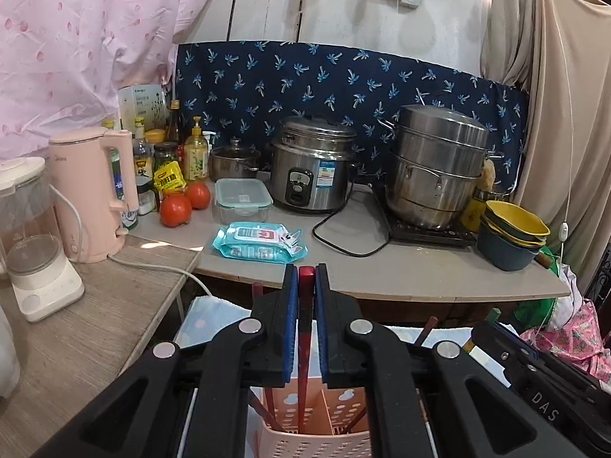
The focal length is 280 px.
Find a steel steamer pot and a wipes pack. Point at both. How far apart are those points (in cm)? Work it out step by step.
Steel steamer pot: at (438, 154), depth ≈ 65.1 cm
Wipes pack: at (245, 240), depth ≈ 58.0 cm
Difference across the image ≈ 50.4 cm
Depth difference = 65.1 − 58.0 = 7.1 cm
Total distance = √(difference across the image² + depth difference²) = √(50.4² + 7.1²) = 50.9 cm
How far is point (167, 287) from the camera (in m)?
0.423
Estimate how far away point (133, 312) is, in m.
0.352
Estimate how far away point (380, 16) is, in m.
0.929
